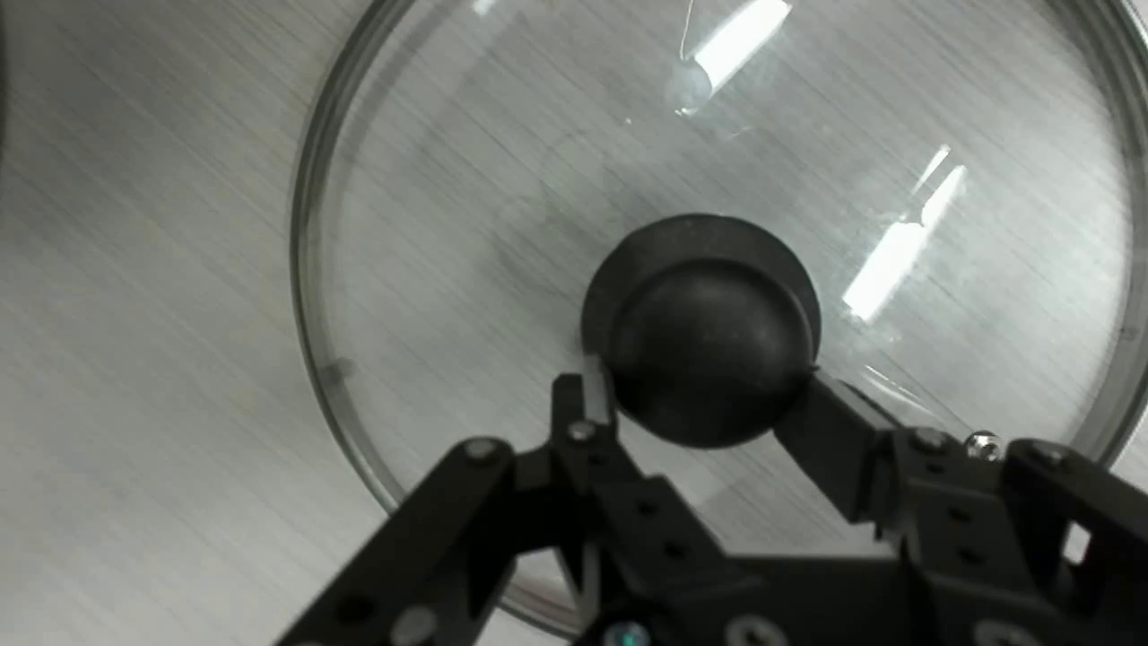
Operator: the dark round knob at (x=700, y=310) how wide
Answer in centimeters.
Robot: 5.8 cm
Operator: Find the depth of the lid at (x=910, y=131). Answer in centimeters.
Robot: 18.7 cm
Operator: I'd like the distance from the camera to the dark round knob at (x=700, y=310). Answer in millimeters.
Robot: 157 mm
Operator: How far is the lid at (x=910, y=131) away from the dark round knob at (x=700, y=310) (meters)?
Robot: 0.089 m
